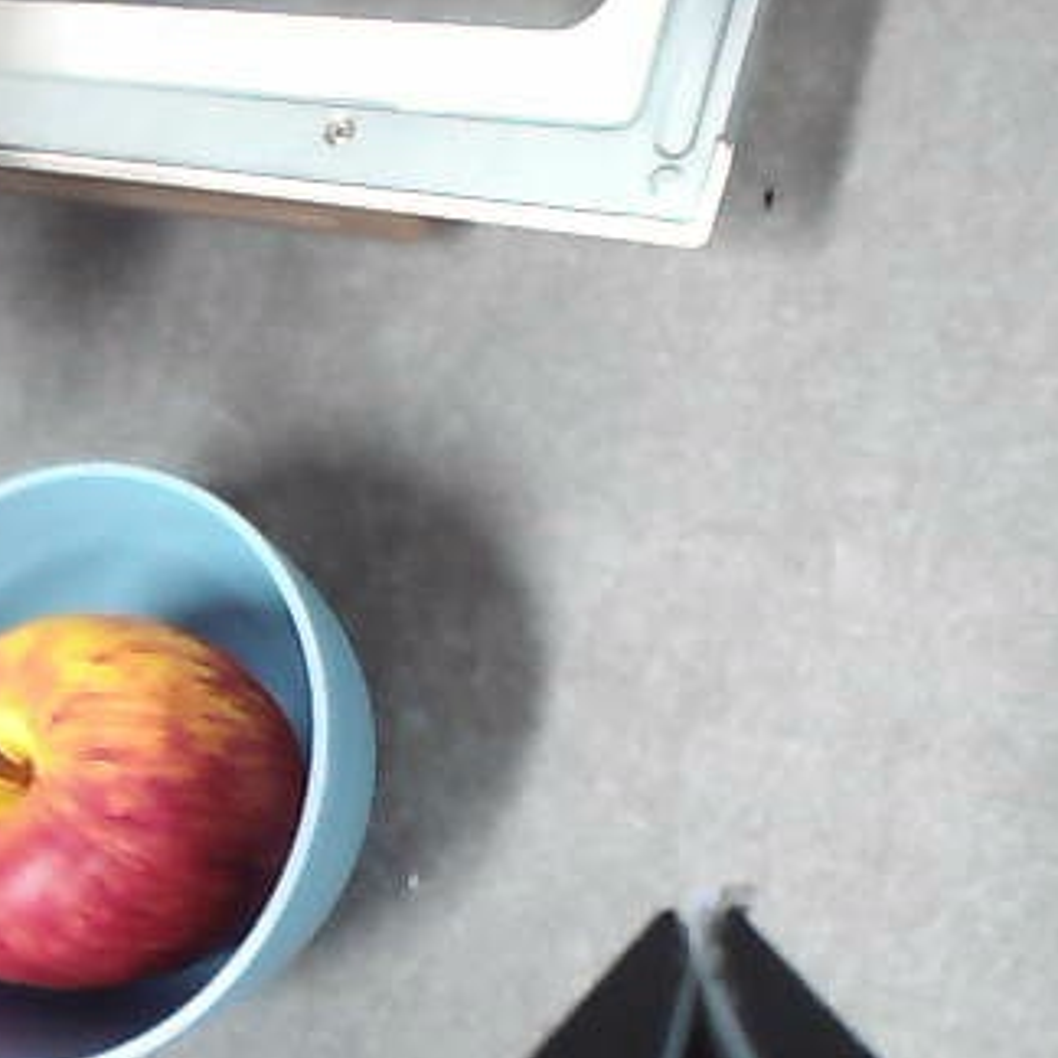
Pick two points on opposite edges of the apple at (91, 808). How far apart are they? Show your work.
Actual size ≈ 7.3 cm
Endpoints: (91, 615), (91, 987)
Apparent size = 987 - 615 = 372 px
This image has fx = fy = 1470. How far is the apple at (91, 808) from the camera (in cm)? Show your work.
Distance = focal length * actual size / apparent size = 1470 * 7.3 / 372 = 28.8 cm
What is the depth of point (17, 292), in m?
0.391
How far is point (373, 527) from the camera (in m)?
0.348
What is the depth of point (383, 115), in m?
0.318
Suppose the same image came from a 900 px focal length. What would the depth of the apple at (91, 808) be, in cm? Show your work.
Distance = focal length * actual size / apparent size = 900 * 7.3 / 372 = 17.7 cm
